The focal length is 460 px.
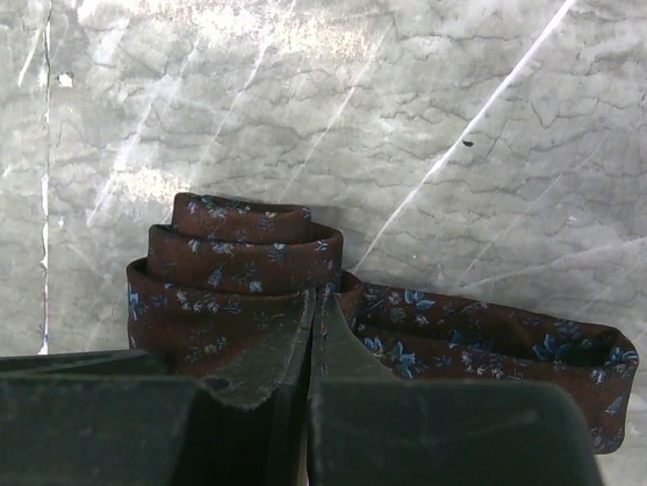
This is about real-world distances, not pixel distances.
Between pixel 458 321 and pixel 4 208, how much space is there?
207 millimetres

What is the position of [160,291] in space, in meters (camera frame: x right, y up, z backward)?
(-0.056, -0.017, -0.157)

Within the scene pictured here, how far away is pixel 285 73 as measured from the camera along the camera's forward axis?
165mm

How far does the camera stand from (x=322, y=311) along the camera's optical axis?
4.86 inches

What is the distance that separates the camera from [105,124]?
0.615ft

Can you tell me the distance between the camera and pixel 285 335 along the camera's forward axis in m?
0.10

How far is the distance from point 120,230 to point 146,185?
0.085 feet

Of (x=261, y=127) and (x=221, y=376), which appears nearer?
(x=221, y=376)

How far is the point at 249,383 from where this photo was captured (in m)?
0.08

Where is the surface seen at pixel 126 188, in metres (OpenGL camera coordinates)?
(-0.083, 0.023, -0.194)

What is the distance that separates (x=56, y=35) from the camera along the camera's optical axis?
0.18 meters

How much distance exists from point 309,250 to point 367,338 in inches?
1.71

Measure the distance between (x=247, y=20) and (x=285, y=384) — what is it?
13.7 cm

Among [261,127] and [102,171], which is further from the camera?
[102,171]

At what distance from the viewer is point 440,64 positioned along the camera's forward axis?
0.15 m

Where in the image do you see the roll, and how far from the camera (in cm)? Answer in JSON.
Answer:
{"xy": [237, 265], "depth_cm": 15.4}

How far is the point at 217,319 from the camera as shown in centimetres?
15.5

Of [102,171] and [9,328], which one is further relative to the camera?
[9,328]
